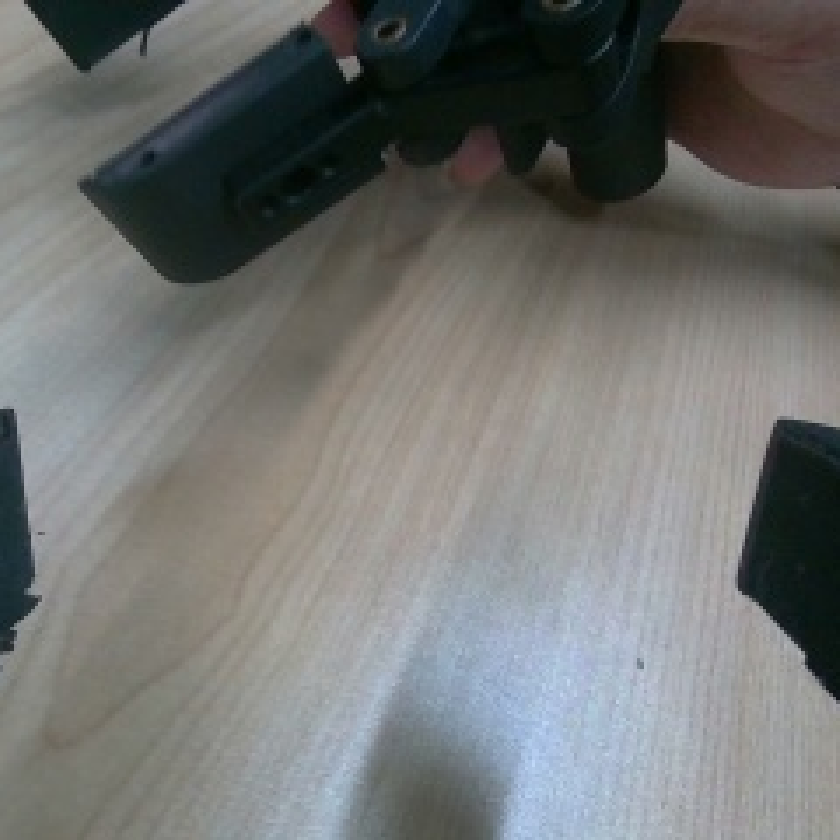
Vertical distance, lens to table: 12 centimeters
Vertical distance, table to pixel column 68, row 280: 0 centimeters
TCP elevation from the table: 3 centimeters
